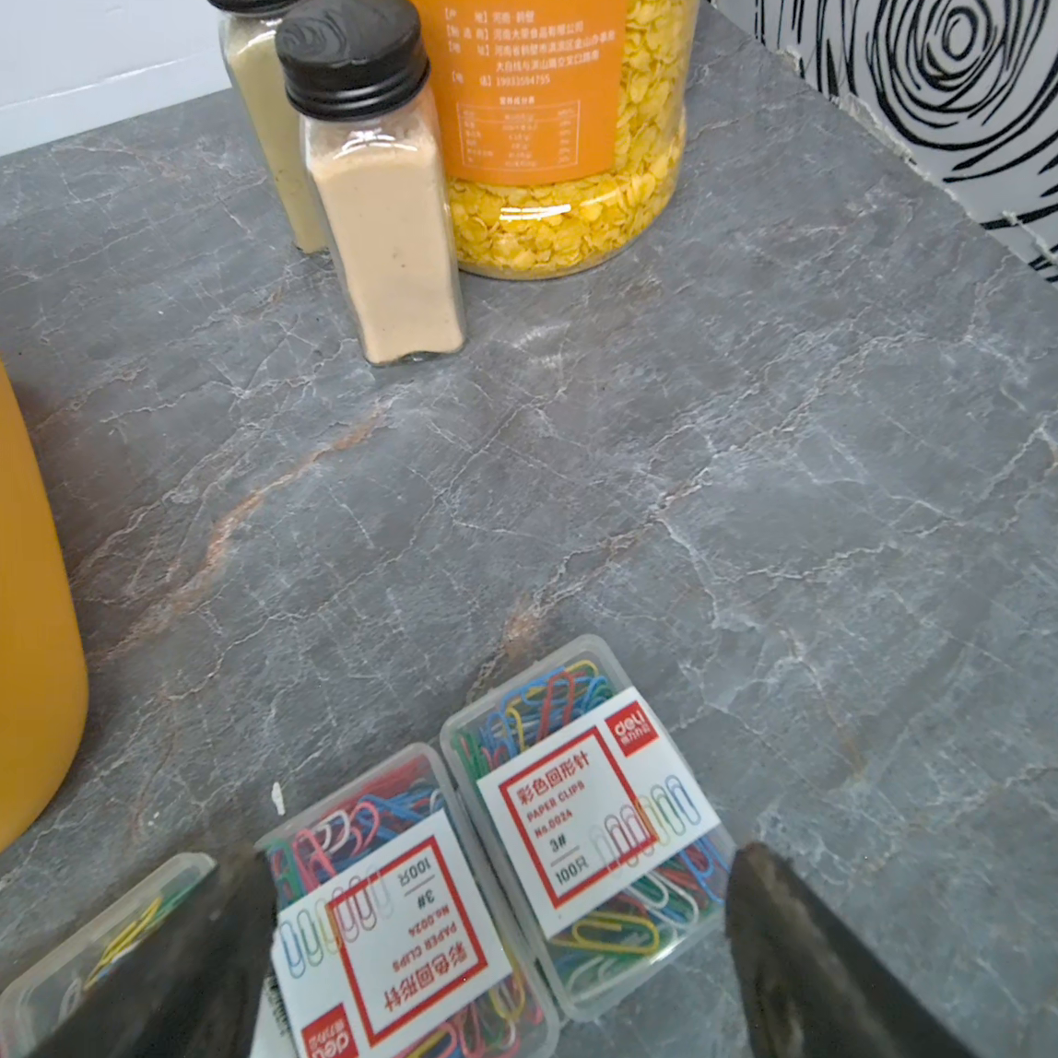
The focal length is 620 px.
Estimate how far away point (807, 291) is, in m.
0.259
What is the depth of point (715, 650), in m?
0.192
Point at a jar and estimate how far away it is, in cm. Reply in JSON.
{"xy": [348, 42], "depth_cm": 17.0}
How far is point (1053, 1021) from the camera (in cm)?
14.5
